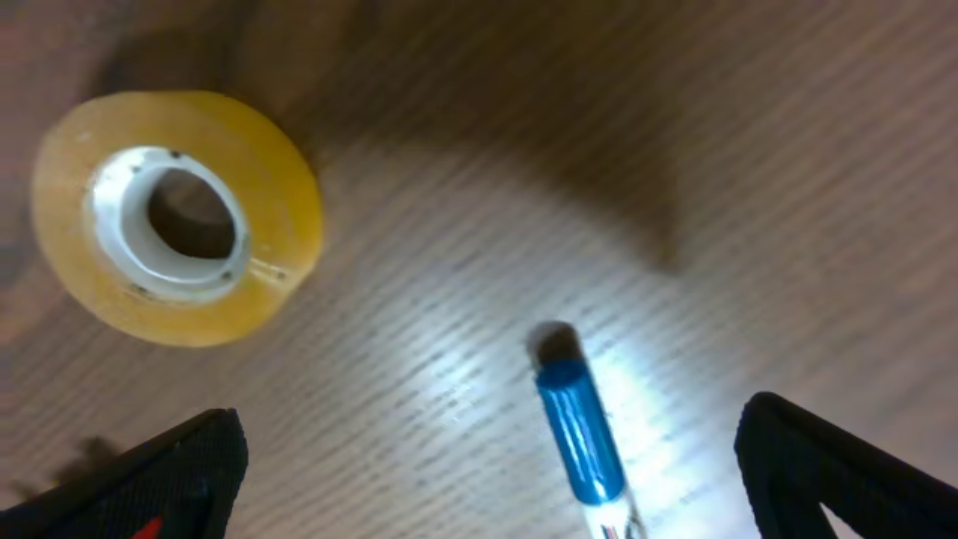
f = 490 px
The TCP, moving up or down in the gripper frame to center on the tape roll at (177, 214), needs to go 1.3in up.
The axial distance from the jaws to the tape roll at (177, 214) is 1.6in.
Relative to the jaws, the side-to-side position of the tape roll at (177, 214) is 2.8in to the left.
